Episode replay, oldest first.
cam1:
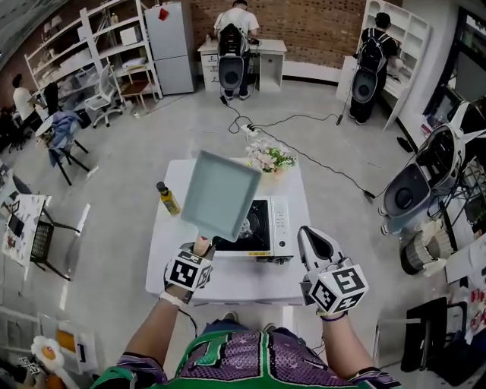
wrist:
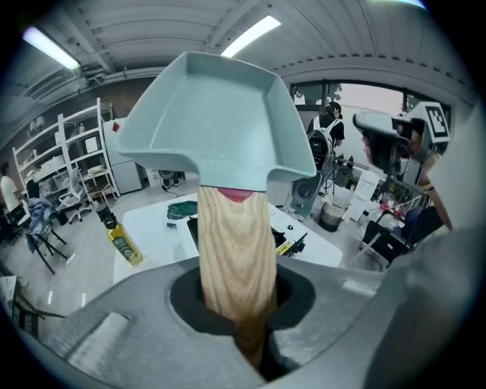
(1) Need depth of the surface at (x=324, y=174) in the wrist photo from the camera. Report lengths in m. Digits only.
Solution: 1.19
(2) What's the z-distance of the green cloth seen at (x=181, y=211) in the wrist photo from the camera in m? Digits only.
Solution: 0.45
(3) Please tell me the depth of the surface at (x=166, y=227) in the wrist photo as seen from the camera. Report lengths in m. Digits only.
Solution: 0.41
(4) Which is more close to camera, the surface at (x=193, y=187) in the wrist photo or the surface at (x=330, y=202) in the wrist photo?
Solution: surface at (x=330, y=202) in the wrist photo
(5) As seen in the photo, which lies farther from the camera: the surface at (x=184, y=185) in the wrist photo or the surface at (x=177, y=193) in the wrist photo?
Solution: surface at (x=184, y=185) in the wrist photo
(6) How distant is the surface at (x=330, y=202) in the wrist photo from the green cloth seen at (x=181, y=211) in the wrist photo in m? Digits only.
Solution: 1.84
